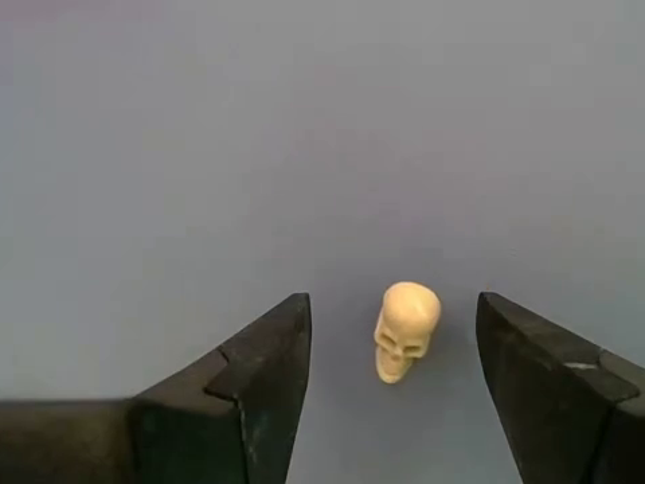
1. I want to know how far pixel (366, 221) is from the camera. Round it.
Around 12 centimeters.
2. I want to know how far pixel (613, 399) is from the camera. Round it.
Around 6 centimeters.
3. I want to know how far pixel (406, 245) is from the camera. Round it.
Around 11 centimeters.
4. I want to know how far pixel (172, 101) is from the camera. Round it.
Around 13 centimeters.
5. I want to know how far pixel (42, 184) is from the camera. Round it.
Around 13 centimeters.
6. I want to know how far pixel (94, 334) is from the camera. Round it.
Around 13 centimeters.
